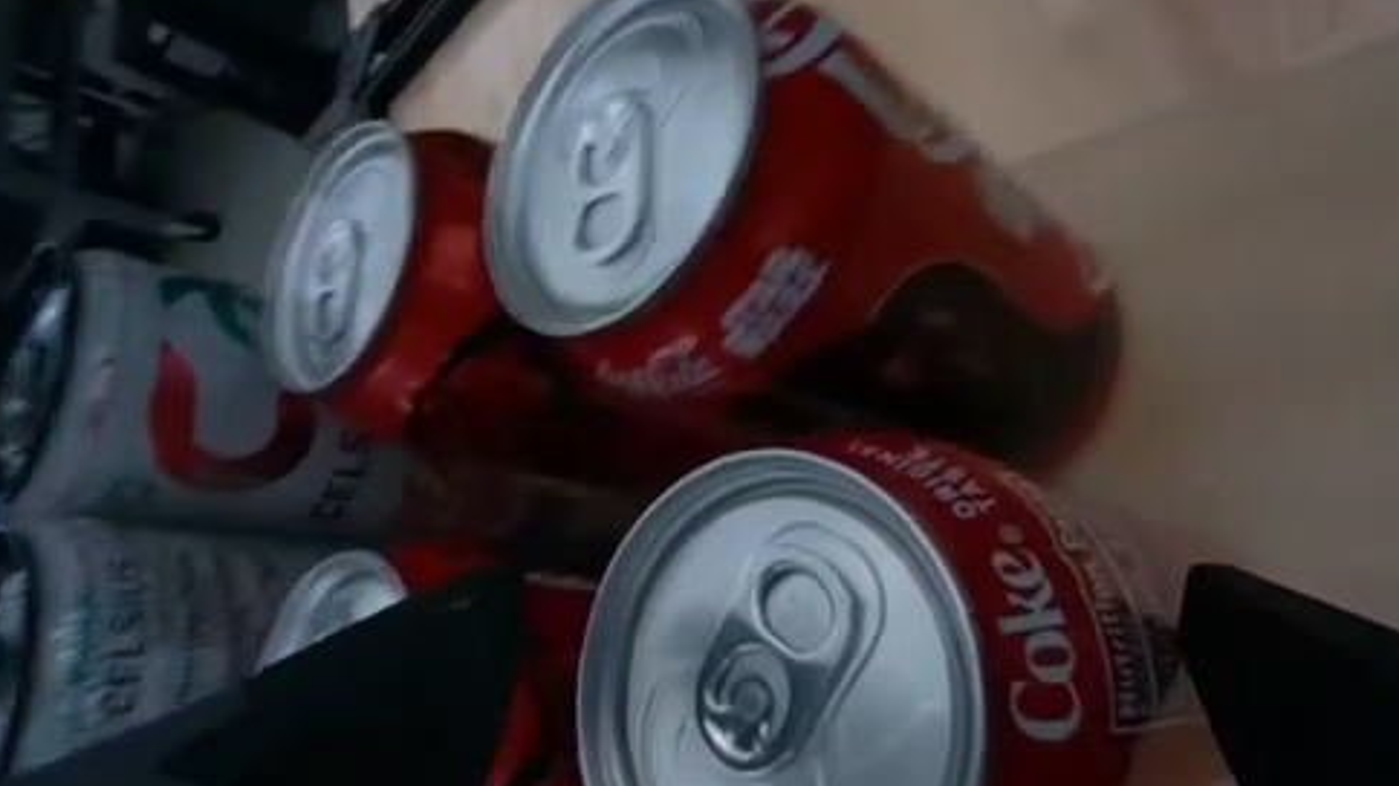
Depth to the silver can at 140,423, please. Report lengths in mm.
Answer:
178 mm
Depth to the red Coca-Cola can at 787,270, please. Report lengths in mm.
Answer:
122 mm
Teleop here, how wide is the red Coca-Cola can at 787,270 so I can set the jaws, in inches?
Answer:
2.1 in
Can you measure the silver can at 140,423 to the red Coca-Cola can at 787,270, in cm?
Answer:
13.7 cm
